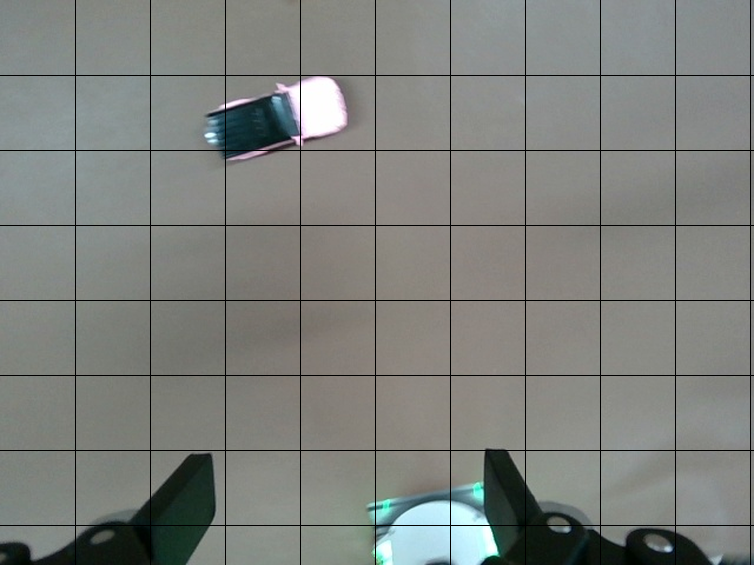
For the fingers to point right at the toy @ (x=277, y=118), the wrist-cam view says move up.
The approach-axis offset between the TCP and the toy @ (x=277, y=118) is 28.5 cm.
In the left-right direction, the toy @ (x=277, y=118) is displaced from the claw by 8.8 cm left.
